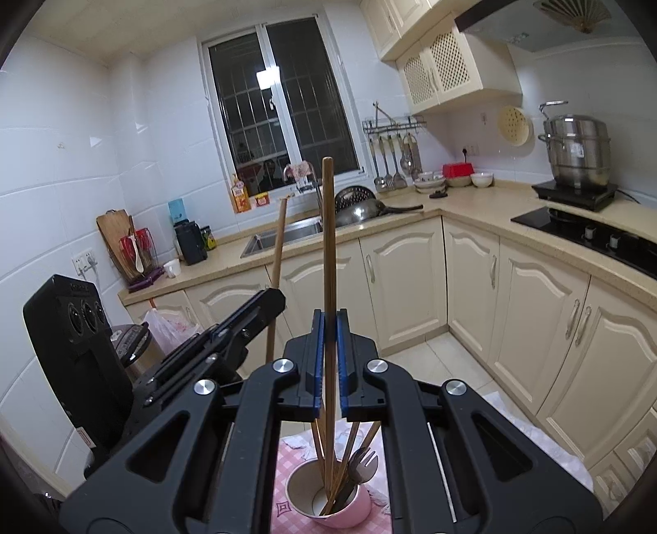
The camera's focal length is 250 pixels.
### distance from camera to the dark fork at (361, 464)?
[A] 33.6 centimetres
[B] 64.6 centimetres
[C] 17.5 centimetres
[C] 17.5 centimetres

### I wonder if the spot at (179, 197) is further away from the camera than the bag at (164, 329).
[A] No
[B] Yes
[B] Yes

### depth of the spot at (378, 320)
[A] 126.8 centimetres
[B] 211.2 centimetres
[A] 126.8 centimetres

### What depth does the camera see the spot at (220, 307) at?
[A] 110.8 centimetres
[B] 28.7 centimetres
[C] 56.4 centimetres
[A] 110.8 centimetres

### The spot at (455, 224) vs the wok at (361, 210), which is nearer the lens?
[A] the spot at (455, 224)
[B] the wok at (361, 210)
[A] the spot at (455, 224)

